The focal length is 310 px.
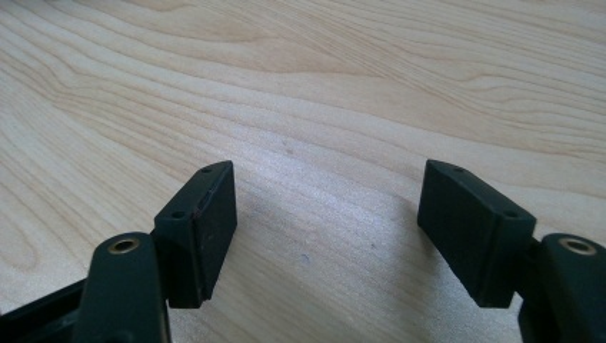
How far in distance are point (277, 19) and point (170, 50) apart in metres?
0.055

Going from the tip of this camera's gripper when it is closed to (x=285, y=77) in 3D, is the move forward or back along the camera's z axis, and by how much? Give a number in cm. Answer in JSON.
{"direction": "forward", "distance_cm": 2.4}

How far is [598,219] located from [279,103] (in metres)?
0.120

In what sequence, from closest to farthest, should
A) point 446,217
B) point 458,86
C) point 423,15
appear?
point 446,217, point 458,86, point 423,15

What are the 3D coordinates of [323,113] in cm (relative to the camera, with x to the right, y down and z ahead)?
(0.9, -2.4, 12.7)

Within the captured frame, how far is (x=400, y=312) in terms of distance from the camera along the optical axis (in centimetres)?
9.1

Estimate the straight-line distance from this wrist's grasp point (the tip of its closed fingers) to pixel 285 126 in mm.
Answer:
33

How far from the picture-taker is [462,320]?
0.090m

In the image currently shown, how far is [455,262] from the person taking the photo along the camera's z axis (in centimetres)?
7.7

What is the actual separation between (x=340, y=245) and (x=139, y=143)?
0.087 m

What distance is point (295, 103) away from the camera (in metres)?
0.130

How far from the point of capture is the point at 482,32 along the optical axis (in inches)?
5.84

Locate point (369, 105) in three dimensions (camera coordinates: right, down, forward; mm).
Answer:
(28, -28, 128)

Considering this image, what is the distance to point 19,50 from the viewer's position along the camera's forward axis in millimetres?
149

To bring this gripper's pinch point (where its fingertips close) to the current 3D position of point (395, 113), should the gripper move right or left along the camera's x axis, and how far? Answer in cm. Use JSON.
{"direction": "right", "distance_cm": 2.9}

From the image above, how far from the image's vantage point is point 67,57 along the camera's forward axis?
5.75 inches

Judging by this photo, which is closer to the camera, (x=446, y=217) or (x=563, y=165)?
(x=446, y=217)

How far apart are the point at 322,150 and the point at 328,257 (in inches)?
1.59

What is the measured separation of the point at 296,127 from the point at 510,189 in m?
0.081

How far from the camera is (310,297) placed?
0.308 ft

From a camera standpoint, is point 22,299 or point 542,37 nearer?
point 22,299

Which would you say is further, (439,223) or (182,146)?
(182,146)

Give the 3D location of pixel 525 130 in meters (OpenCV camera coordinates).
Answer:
(0.088, -0.016, 0.121)

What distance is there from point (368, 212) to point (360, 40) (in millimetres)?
87

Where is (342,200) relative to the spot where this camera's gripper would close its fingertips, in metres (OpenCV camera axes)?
(0.005, 0.002, -0.004)

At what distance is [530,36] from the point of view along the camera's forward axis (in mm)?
146

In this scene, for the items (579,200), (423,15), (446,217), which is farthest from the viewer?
(423,15)
